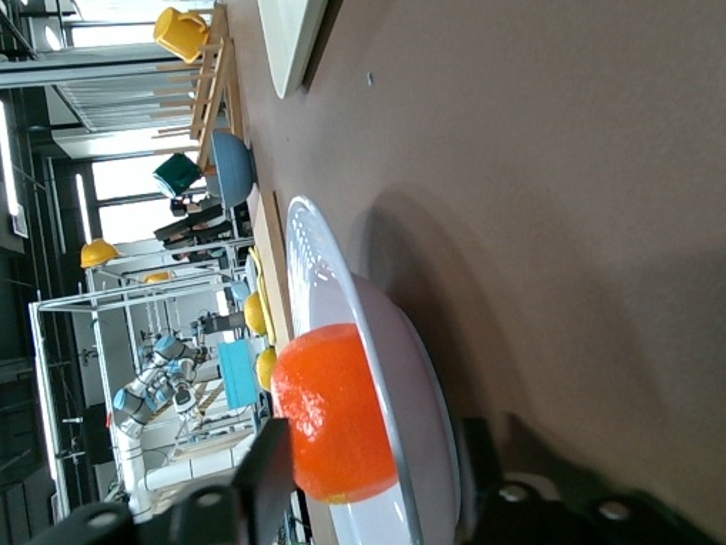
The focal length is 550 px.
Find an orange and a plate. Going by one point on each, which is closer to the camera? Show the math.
Orange: pixel (324, 390), depth ≈ 20.8 cm
Plate: pixel (394, 540), depth ≈ 24.8 cm
Comparison: 20.8 < 24.8
Answer: orange
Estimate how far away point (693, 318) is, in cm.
9.0
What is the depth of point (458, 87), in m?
0.158
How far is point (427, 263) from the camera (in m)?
0.206
